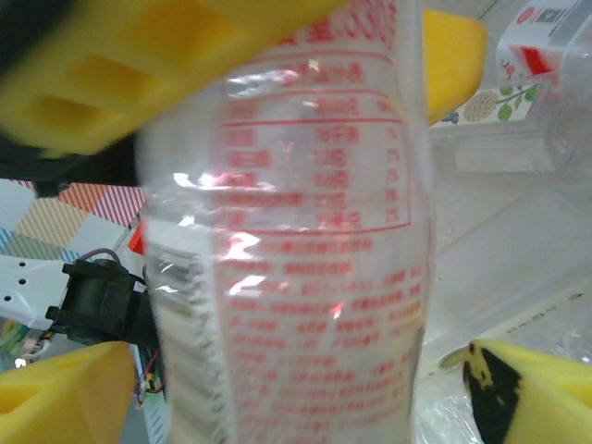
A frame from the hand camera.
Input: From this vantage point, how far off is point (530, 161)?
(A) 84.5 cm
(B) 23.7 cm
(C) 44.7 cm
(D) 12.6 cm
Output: (B)
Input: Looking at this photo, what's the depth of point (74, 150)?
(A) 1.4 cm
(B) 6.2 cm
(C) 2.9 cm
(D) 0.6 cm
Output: (B)
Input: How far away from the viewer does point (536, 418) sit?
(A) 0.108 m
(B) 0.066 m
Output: (B)
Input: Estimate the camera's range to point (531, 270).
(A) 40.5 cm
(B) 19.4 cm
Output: (B)
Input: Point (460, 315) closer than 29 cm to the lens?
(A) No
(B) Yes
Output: (B)
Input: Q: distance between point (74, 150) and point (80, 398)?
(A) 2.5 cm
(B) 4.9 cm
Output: (B)
